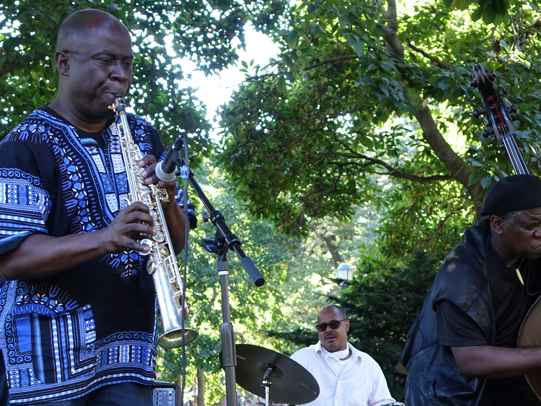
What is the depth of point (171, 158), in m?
2.416
